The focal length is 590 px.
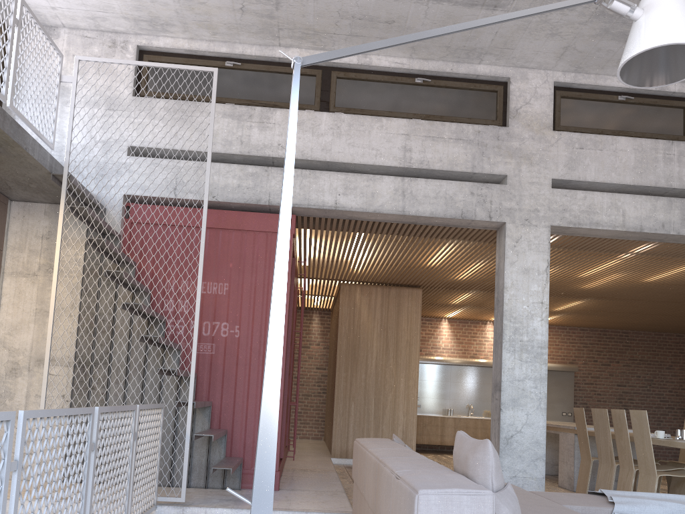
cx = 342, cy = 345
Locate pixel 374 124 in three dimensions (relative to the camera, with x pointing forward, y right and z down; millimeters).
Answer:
(6741, 365, -2534)

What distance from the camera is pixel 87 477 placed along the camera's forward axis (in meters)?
3.48

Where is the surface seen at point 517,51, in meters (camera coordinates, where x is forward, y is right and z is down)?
(6.59, 1.97, -3.31)

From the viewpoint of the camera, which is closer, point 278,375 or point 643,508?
point 278,375

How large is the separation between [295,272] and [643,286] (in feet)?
19.5

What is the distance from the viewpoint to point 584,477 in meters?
7.60

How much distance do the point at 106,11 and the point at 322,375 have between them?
9.36 metres

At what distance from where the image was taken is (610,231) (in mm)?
6890

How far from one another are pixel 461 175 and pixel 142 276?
3842mm

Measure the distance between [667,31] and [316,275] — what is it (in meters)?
7.55

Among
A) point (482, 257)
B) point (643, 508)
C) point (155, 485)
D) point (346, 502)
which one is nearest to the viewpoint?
point (643, 508)

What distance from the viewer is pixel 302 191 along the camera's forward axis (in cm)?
662

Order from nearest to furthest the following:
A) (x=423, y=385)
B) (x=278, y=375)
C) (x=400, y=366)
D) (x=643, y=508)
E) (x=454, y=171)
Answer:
(x=278, y=375) → (x=643, y=508) → (x=454, y=171) → (x=400, y=366) → (x=423, y=385)

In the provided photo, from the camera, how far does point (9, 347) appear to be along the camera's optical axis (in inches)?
247

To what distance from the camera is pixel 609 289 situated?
1016cm

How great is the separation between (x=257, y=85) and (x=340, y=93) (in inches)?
38.0

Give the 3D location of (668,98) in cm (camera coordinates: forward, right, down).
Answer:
(710, 395, -299)

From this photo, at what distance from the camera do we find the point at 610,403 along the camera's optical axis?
48.3ft

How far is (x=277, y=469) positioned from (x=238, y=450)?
480 millimetres

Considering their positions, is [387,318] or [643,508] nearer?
[643,508]

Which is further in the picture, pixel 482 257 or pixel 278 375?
pixel 482 257

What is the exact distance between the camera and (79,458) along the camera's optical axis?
338 centimetres

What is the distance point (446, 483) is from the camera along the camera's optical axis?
8.47ft
